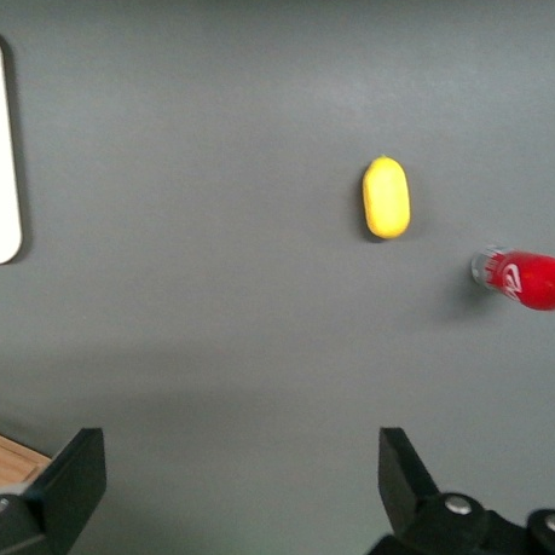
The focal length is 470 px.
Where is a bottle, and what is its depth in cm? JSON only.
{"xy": [535, 279], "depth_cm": 41.0}
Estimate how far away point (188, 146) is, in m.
0.517
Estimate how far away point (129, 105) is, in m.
0.509
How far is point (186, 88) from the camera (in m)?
0.506
